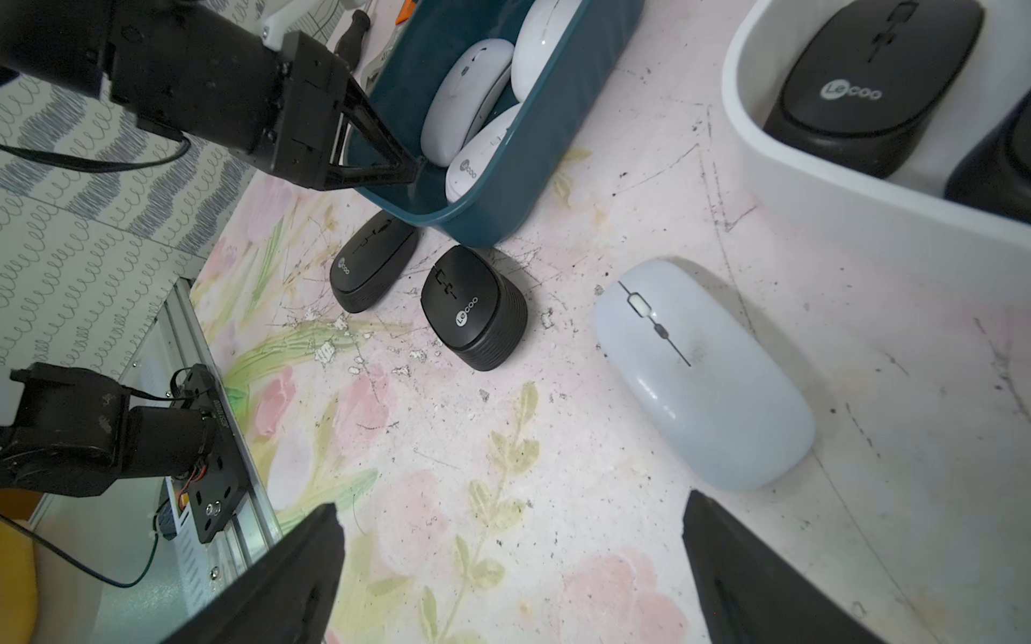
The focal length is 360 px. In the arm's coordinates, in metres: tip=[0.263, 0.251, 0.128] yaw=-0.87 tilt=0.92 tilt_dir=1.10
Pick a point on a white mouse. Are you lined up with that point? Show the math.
White mouse: at (702, 373)
Going straight down, the gripper lands at: (611, 491)
Error right in the image ≈ 0.051 m
Error up in the image ≈ 0.048 m
Image right, in the arm's axes = (cos(yaw), sin(yaw)) = (cos(-0.87), sin(-0.87)) = (0.645, -0.764)
Image up, in the arm's axes = (-sin(yaw), cos(yaw)) = (0.764, 0.645)
Move = error right · image right + error up · image up = 0.051 · (0.645, -0.764) + 0.048 · (0.764, 0.645) = (0.070, -0.008) m
Goal = tip + move = (0.263, 0.251) + (0.070, -0.008) = (0.333, 0.243) m
Distance to move = √(0.070² + (-0.008)²) = 0.070 m
Lined up (within 0.02 m)? 0.070 ≥ 0.02, so no
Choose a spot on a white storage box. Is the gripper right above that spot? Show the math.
White storage box: at (782, 167)
Going straight down, the gripper lands at: (611, 491)
Error right in the image ≈ 0.089 m
Error up in the image ≈ 0.110 m
Image right, in the arm's axes = (cos(yaw), sin(yaw)) = (cos(-0.87), sin(-0.87)) = (0.645, -0.764)
Image up, in the arm's axes = (-sin(yaw), cos(yaw)) = (0.764, 0.645)
Move = error right · image right + error up · image up = 0.089 · (0.645, -0.764) + 0.110 · (0.764, 0.645) = (0.141, 0.003) m
Goal = tip + move = (0.263, 0.251) + (0.141, 0.003) = (0.404, 0.254) m
Distance to move = √(0.141² + 0.003²) = 0.141 m
Lined up (within 0.02 m)? 0.141 ≥ 0.02, so no
